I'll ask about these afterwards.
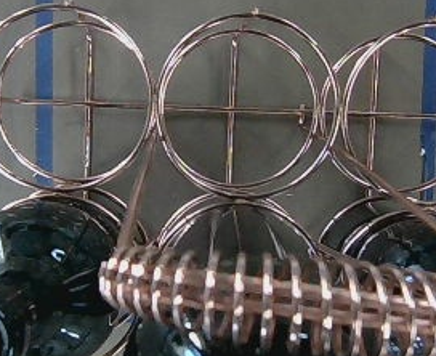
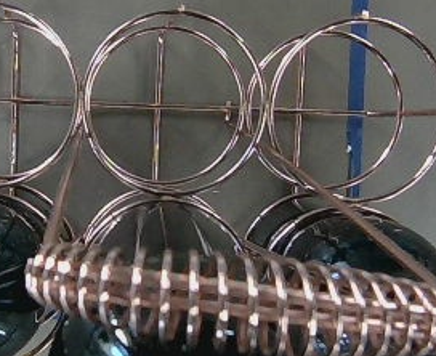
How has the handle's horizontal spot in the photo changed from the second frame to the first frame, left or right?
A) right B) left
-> A) right
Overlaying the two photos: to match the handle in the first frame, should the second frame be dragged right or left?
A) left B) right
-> B) right
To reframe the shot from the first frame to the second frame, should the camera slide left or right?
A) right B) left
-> A) right
